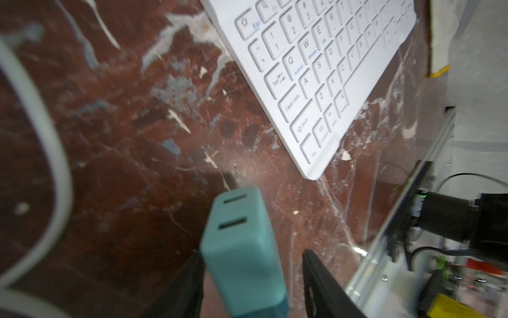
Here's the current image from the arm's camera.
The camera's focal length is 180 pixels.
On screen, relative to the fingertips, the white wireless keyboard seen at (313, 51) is higher.
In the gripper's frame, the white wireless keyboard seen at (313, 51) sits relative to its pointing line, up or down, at 94 mm up.
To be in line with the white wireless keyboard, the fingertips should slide 41 mm to the right.
